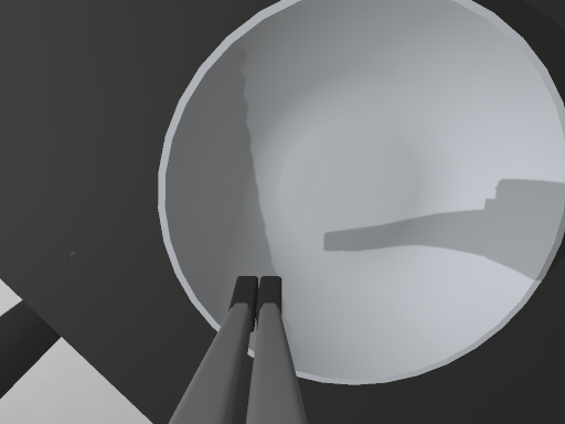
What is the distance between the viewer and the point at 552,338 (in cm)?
22.4

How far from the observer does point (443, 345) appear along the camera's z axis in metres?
0.185

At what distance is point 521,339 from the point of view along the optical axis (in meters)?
0.225

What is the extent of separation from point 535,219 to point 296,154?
11.4cm

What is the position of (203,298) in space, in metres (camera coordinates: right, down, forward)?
(-0.036, 0.040, 0.175)

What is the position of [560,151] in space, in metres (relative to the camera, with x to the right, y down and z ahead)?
(0.115, -0.025, 0.157)

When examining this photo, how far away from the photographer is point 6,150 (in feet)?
0.643

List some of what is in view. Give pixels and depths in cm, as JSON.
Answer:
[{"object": "bowl", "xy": [369, 180], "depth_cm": 19.6}]

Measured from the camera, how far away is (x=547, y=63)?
7.30 inches

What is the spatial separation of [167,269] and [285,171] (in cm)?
8.7

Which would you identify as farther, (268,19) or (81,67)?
(81,67)

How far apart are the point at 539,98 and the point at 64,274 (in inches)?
9.75

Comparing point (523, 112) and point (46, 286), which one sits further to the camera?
point (46, 286)

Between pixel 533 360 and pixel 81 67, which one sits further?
pixel 533 360

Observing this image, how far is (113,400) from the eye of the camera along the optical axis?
113.0 cm

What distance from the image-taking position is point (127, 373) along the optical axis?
23.0 centimetres

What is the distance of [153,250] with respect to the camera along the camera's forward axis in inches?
8.27

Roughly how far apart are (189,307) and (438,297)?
0.137 meters
